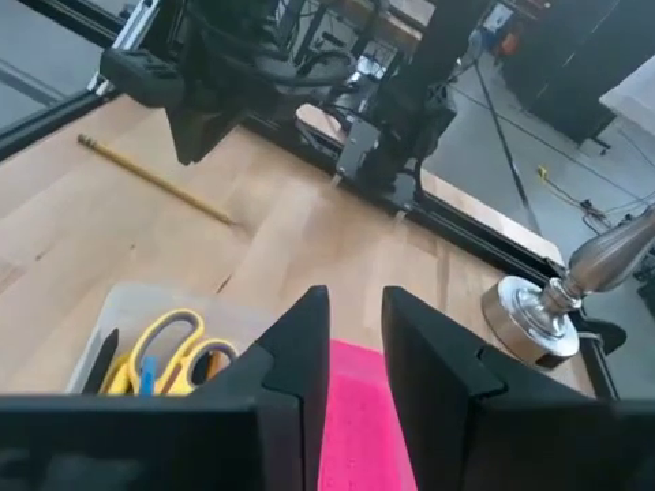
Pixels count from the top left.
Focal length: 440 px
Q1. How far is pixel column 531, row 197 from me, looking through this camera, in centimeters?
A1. Maybe 360.6 centimeters.

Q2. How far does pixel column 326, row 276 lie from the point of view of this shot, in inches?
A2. 19.3 inches from the camera.

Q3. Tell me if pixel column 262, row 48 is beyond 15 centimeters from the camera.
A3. yes

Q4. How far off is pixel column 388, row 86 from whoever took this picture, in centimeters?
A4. Roughly 57.0 centimeters.

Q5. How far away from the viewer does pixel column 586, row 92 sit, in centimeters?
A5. Somewhere near 467.8 centimeters.

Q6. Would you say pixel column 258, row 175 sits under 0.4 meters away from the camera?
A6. no

